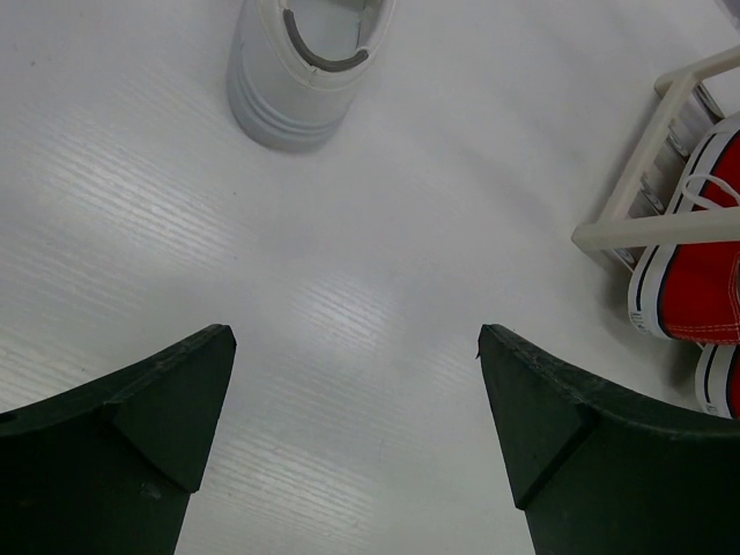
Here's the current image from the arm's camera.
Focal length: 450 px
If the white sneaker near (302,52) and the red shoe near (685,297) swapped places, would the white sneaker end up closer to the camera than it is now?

no

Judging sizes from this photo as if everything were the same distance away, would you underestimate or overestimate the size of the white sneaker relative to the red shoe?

overestimate

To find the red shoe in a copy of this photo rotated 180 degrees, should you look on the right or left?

left

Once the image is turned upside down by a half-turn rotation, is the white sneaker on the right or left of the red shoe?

right

